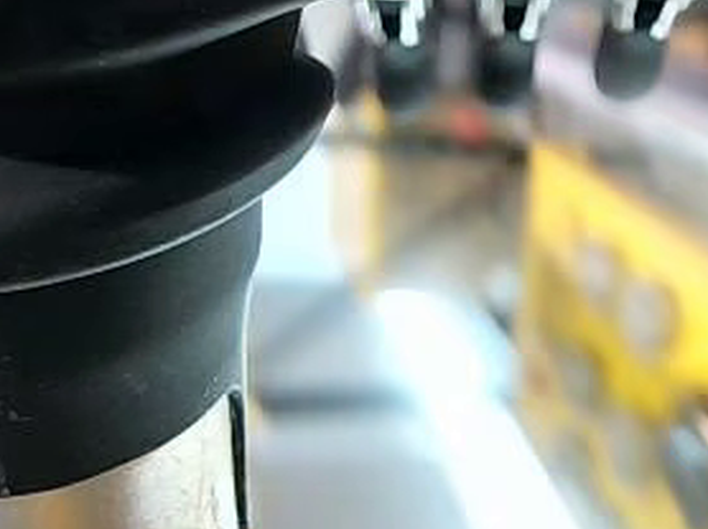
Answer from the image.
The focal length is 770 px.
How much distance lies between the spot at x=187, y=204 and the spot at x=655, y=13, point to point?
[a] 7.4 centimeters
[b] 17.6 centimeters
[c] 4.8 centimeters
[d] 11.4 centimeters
[d] 11.4 centimeters
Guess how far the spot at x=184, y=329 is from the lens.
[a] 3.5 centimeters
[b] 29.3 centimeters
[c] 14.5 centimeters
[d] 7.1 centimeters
[d] 7.1 centimeters
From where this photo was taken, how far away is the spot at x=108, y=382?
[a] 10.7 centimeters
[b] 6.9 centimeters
[b] 6.9 centimeters
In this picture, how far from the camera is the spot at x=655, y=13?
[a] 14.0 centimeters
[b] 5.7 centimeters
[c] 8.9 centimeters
[a] 14.0 centimeters
